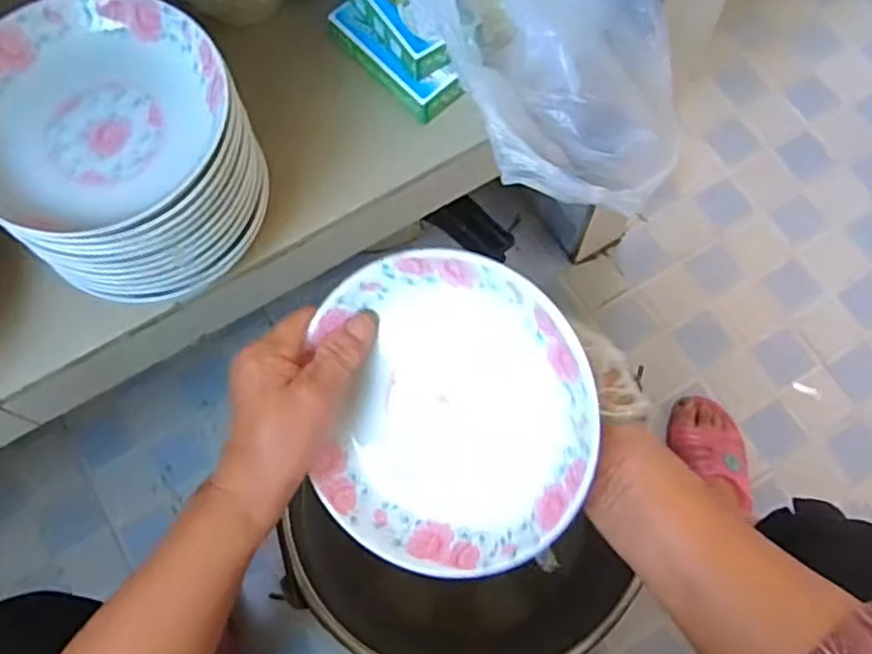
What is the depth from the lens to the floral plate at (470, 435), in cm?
37.8
